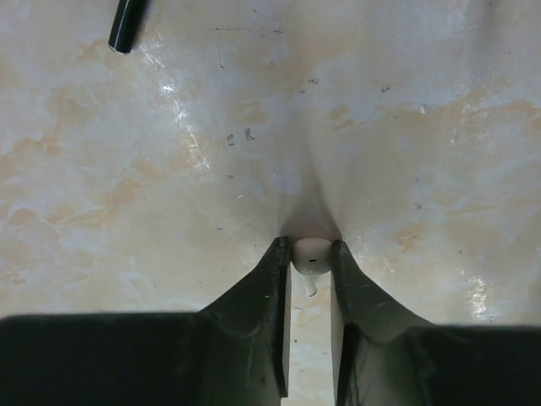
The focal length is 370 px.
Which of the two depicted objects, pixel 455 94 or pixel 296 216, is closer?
pixel 455 94

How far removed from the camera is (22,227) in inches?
6.57

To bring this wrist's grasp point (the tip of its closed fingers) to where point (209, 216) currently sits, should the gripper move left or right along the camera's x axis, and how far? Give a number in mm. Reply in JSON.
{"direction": "left", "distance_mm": 40}

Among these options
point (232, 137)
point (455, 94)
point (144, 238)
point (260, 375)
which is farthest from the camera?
point (144, 238)

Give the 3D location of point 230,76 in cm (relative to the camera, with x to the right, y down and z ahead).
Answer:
(-1.2, -3.9, 11.4)

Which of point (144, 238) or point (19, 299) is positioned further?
point (19, 299)

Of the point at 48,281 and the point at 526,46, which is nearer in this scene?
the point at 526,46

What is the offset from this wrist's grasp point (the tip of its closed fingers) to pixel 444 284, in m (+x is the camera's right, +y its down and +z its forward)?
(0.060, 0.017, 0.005)

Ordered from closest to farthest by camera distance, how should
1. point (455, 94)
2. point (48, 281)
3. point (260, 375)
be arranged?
point (260, 375), point (455, 94), point (48, 281)

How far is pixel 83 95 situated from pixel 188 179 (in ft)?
0.141

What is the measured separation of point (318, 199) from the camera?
0.448ft

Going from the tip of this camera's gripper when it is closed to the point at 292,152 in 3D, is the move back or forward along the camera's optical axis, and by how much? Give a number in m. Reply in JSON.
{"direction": "back", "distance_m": 0.022}

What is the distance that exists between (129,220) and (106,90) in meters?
0.054

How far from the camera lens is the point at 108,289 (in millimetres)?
185

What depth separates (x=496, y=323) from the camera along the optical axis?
16.8 centimetres

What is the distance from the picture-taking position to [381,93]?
4.33 inches

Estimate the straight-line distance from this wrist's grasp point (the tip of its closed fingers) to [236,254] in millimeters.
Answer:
33

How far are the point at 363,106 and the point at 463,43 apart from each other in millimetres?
33

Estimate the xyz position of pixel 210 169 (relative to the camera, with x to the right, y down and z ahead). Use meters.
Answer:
(-0.021, -0.012, 0.136)

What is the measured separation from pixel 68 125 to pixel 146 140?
0.027 meters

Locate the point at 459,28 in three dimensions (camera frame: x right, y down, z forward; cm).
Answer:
(5.3, -4.9, 9.6)

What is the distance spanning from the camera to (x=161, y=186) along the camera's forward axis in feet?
0.471

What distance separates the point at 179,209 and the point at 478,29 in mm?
119

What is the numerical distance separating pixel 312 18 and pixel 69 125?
0.090 meters

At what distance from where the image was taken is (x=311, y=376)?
0.210m

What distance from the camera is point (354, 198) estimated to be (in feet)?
0.439

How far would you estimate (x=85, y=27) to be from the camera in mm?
113
